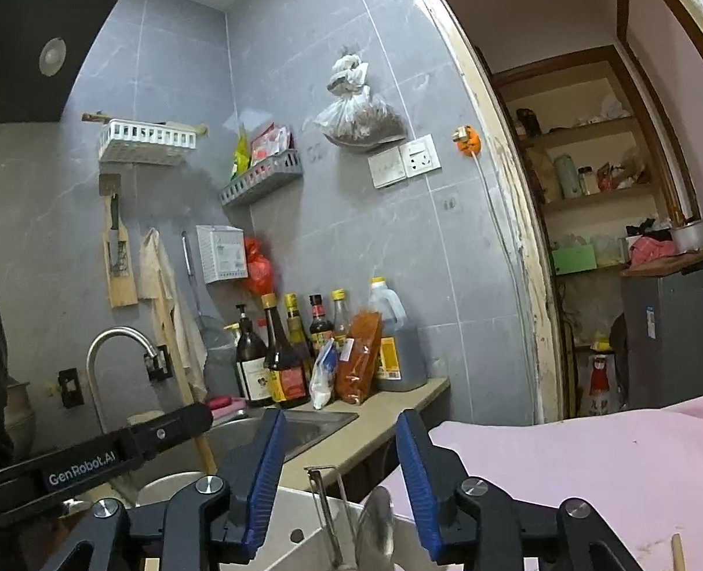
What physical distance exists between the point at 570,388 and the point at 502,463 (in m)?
1.403

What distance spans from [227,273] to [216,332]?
0.536ft

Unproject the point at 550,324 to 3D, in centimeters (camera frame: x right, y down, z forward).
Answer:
(40.8, 7.0, 64.7)

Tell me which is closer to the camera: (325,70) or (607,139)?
(325,70)

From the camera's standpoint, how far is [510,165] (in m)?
0.675

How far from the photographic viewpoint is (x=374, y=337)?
2.438 ft

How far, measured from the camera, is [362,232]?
0.873 meters

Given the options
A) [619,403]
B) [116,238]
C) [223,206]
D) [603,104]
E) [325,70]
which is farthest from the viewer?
[603,104]

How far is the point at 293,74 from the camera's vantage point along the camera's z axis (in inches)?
37.89

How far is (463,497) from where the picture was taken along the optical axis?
72 mm

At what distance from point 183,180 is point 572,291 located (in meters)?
1.866

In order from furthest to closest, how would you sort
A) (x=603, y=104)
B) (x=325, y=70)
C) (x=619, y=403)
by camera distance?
(x=603, y=104)
(x=619, y=403)
(x=325, y=70)

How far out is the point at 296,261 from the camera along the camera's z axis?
3.298 feet

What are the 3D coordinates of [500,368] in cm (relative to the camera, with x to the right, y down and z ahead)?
(32.1, 17.0, 70.3)

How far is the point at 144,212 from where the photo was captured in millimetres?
802

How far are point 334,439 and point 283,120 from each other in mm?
903

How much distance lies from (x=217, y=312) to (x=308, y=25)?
3.100 feet

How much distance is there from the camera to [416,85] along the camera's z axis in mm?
754

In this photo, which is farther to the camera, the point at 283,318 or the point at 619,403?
the point at 619,403

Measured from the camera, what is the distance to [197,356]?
2.551 feet

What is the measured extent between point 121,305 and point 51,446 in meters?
0.368

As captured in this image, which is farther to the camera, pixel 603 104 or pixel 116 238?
pixel 603 104

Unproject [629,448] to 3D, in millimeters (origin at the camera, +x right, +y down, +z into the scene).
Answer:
(293, 157, 257)
